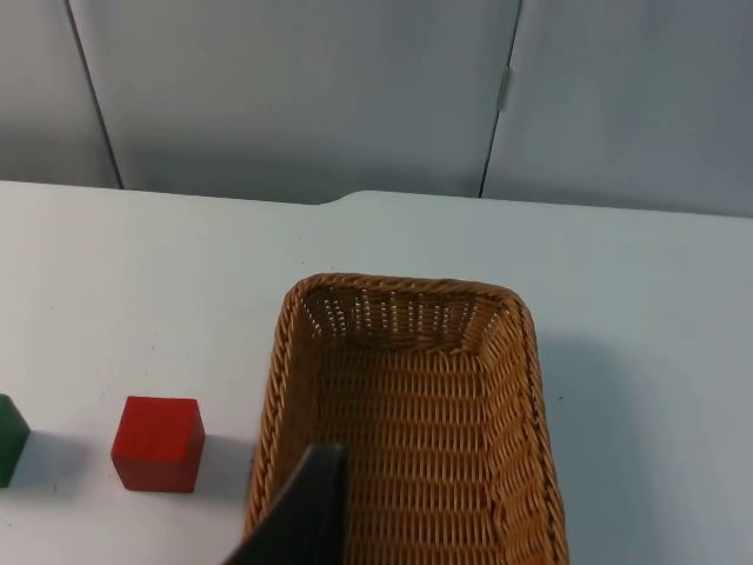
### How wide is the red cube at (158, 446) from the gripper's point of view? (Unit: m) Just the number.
0.066

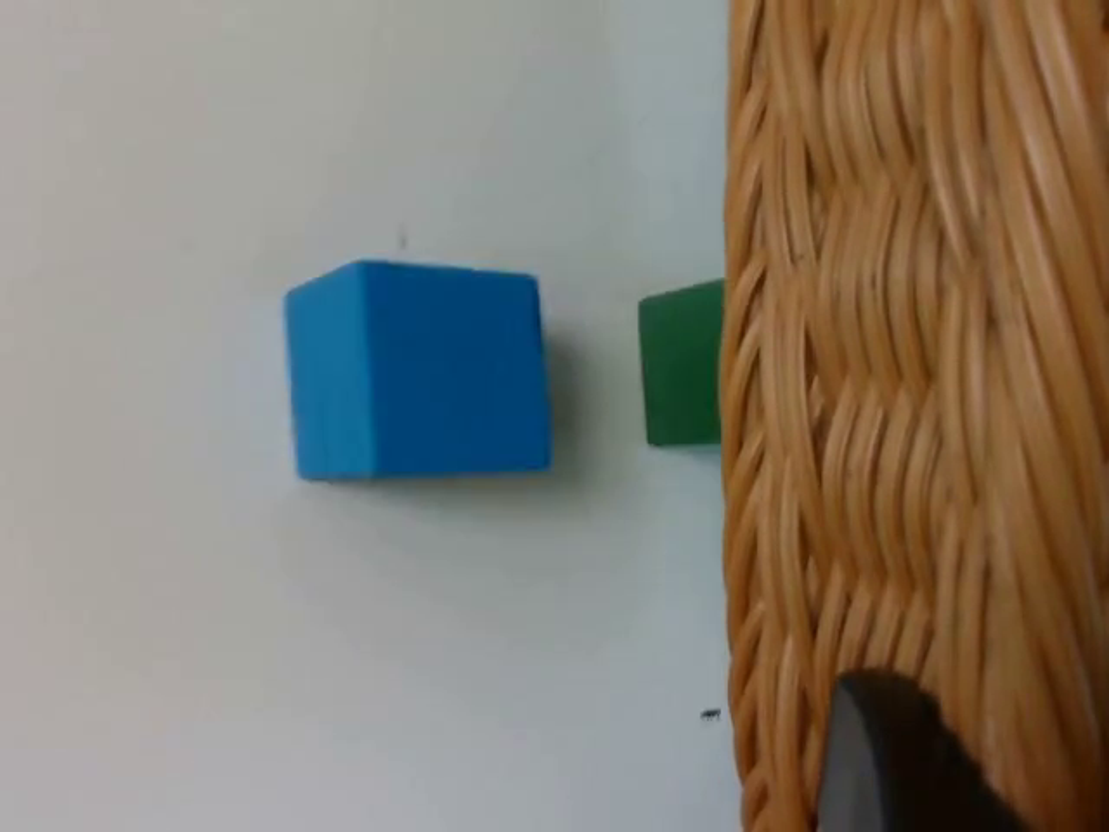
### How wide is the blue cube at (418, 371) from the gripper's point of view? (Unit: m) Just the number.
0.068

